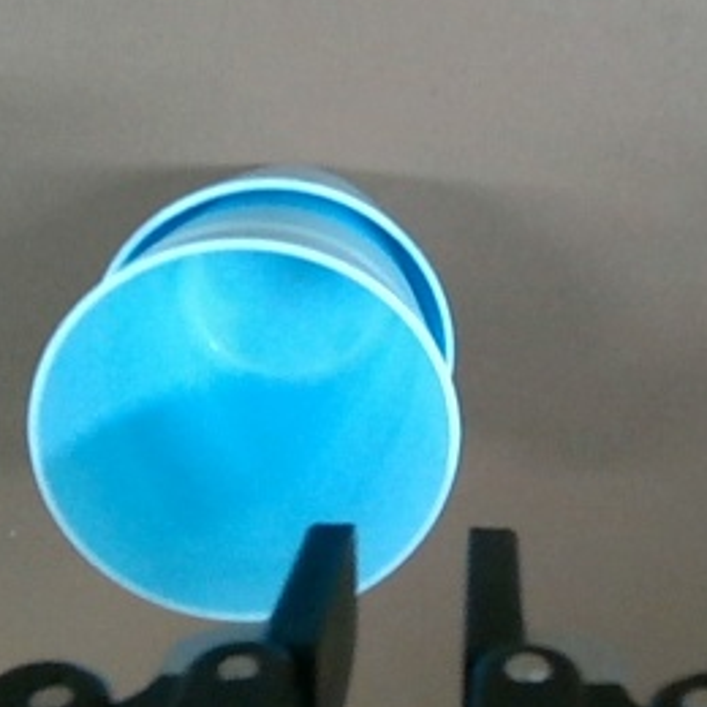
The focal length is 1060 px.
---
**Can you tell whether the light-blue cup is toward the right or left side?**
left

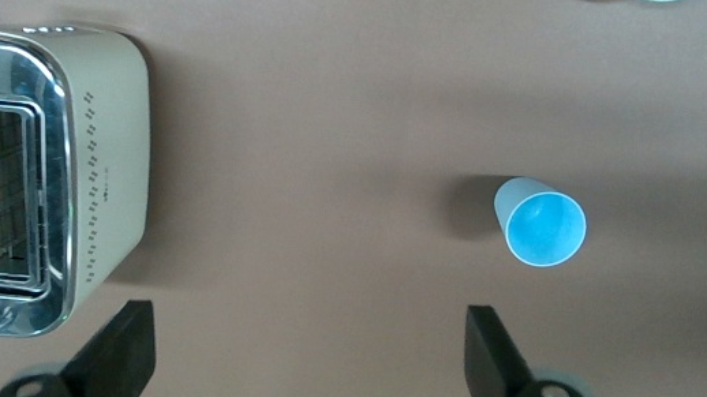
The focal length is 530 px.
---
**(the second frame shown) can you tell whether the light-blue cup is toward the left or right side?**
right

